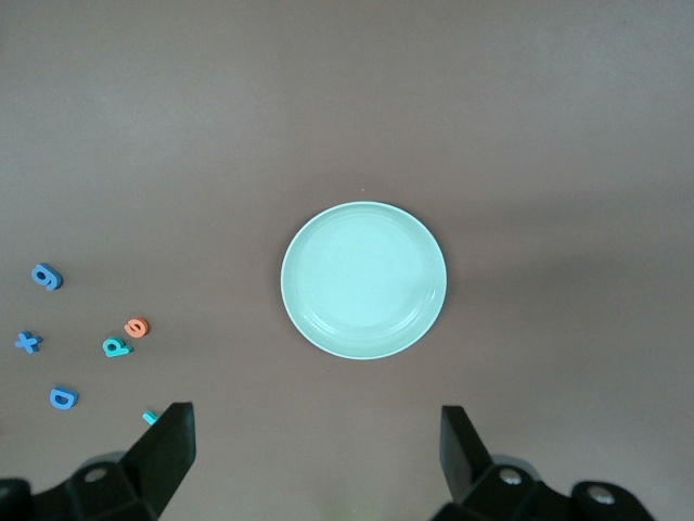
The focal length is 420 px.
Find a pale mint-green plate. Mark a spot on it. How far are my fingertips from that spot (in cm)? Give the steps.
Where the fingertips would meet: pixel (322, 415), depth: about 16.4 cm
Pale mint-green plate: pixel (362, 282), depth: about 52.5 cm
Ahead = object depth - fingertip depth = 52.5 - 16.4 = 36.1 cm
Right of the fingertips: about 2.7 cm
Down from the fingertips: about -3.4 cm
Total distance = sqrt(ahead^2 + right^2 + down^2) = sqrt(36.1^2 + 2.7^2 + (-3.4)^2) = 36.4 cm
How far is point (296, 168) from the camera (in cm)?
49.0
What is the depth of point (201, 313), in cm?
54.1
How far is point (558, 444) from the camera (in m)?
0.590
